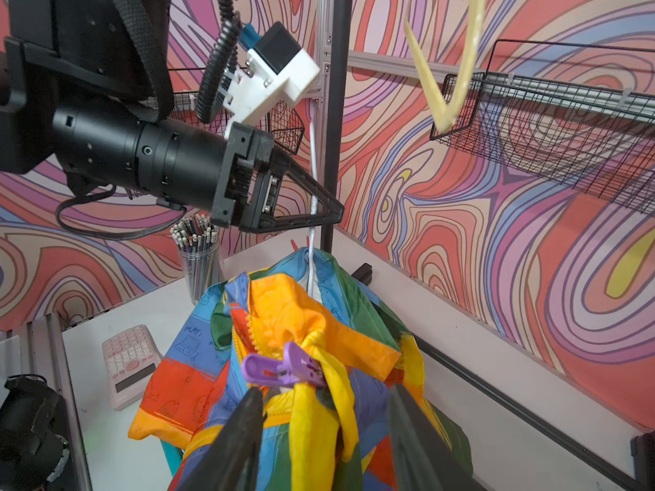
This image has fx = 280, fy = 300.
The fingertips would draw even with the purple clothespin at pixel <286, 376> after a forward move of 0.024 meters.
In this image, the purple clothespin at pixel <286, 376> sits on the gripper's left.
